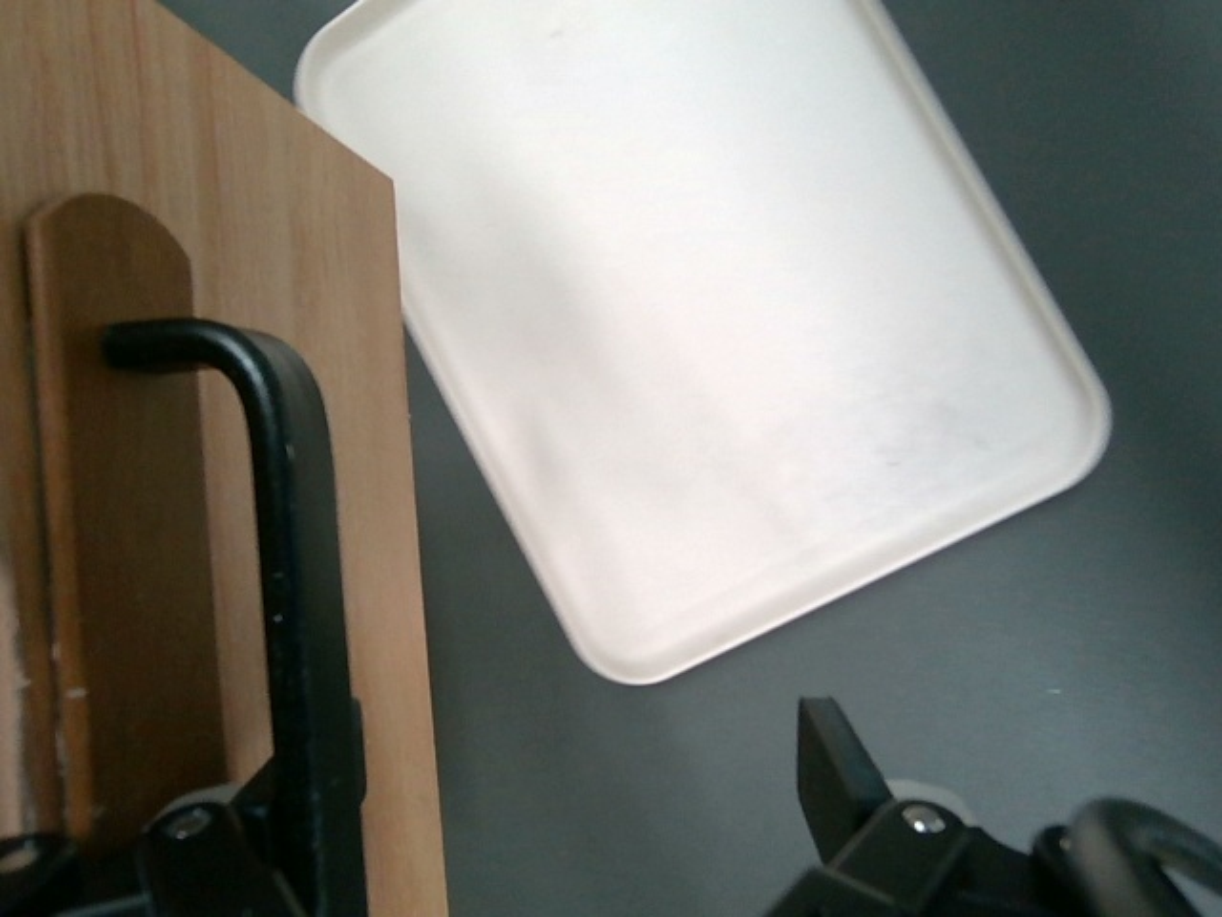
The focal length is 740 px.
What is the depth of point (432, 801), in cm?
21.3
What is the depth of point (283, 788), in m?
0.107
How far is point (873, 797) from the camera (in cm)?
10.5
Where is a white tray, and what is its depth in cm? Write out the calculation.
Location: (753, 354)
Endpoints: (439, 382), (948, 127)
Span in the image = √((948 − 439)² + (382 − 127)²) = 569 px
True span ≈ 27.9 cm
Depth = focal length × true span / span in the image = 740 × 27.9 / 569 = 36.3 cm
